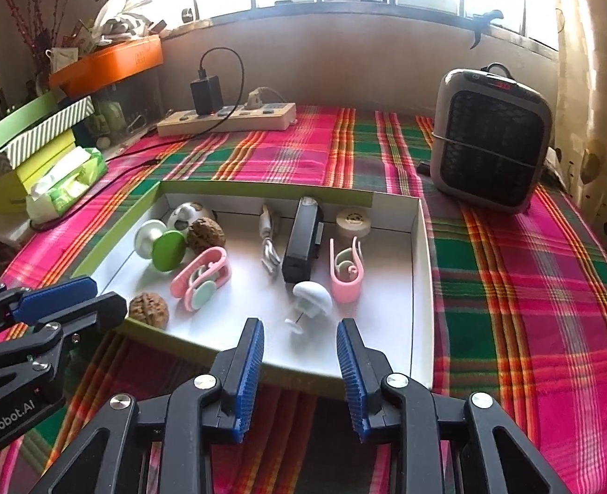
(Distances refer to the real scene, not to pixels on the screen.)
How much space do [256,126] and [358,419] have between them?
0.429 metres

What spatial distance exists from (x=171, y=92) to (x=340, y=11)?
43.1 cm

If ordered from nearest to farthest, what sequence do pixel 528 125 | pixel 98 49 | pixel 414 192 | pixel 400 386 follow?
1. pixel 400 386
2. pixel 528 125
3. pixel 414 192
4. pixel 98 49

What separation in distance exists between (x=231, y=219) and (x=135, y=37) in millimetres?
497

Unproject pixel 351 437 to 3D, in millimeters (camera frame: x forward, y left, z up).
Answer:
(122, -25, -97)

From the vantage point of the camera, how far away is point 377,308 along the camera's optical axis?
6.99 inches

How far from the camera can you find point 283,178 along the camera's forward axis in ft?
0.992

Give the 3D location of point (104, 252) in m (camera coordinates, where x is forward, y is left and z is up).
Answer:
(0.193, 0.161, -0.003)

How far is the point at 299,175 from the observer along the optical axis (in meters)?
0.307

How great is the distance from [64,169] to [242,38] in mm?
427

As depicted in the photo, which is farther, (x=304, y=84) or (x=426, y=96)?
(x=304, y=84)

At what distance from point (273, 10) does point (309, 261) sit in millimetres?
544

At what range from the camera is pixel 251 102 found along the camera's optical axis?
433mm

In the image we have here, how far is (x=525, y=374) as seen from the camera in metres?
0.130

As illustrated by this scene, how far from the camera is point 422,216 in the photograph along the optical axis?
7.42 inches

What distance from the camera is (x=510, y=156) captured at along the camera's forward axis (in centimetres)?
20.0

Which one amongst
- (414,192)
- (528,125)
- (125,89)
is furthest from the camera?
(125,89)

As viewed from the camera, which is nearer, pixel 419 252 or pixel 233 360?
pixel 233 360

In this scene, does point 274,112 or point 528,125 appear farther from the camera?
point 274,112

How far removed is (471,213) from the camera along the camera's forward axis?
0.812 ft

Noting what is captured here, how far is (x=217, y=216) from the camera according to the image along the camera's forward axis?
0.836 feet

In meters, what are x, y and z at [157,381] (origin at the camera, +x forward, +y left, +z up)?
(0.146, 0.089, -0.082)

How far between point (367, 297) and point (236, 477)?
136mm
